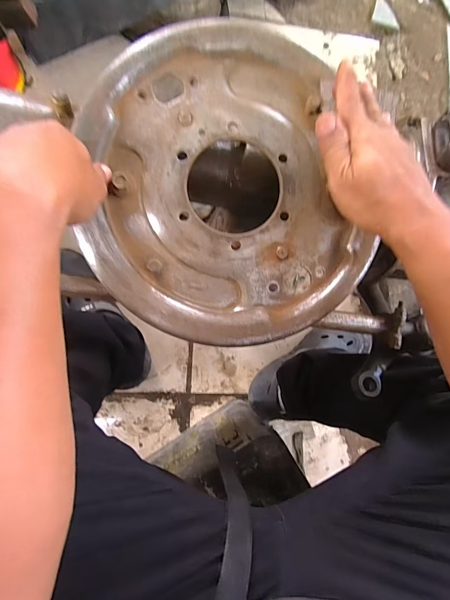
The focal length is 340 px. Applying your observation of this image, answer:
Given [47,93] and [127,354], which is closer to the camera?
[127,354]

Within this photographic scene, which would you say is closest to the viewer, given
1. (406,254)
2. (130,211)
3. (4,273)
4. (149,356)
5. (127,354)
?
(4,273)

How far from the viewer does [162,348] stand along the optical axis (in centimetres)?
65.9

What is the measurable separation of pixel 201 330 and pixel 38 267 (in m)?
0.16

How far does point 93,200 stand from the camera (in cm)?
23.5

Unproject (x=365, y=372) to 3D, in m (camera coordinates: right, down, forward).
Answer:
(0.164, 0.084, 0.392)

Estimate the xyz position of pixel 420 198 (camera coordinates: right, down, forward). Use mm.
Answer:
(150, -78, 258)

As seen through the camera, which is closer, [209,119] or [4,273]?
[4,273]

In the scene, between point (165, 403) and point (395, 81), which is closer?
point (165, 403)

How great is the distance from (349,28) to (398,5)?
14.3cm

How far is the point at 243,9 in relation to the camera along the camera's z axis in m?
0.71

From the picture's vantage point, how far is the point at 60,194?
7.63 inches

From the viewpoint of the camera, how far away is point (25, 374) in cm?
17.2

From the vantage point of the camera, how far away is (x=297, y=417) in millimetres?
566

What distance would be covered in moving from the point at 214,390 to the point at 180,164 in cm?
47.1

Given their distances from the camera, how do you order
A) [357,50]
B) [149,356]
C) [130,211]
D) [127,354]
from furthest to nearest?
1. [357,50]
2. [149,356]
3. [127,354]
4. [130,211]

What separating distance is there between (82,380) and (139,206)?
21.7 cm

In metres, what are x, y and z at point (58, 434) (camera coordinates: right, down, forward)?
(-0.088, 0.071, 0.177)

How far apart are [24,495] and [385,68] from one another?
0.97m

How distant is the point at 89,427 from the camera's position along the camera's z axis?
27.4cm

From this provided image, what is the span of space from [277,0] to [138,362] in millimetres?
817

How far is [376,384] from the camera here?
391 millimetres

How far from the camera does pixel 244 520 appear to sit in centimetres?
30.5
